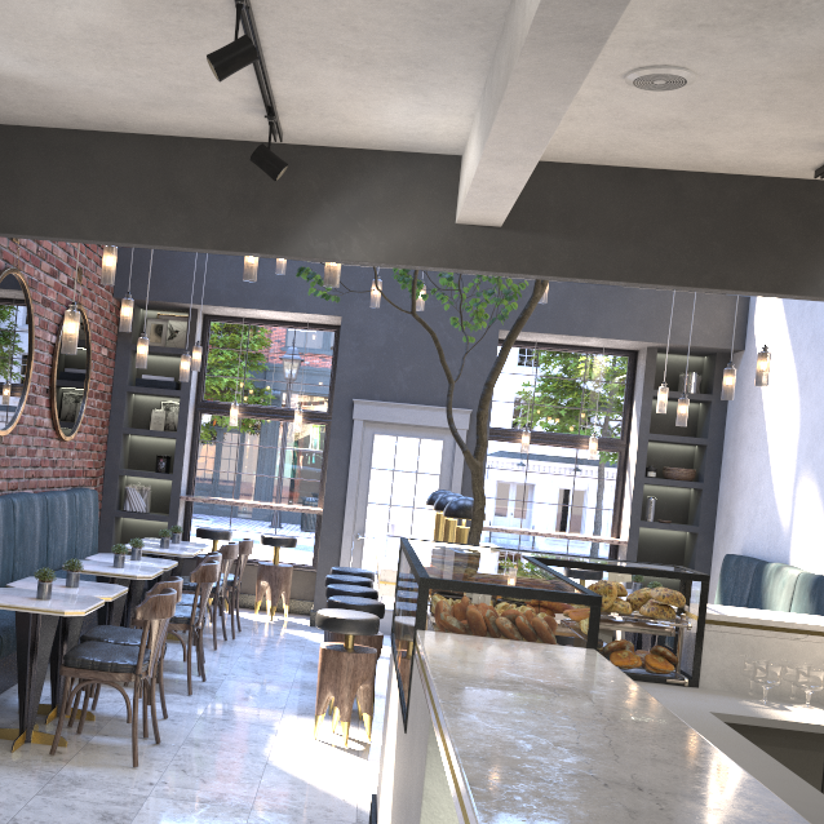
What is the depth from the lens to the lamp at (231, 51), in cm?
345.2
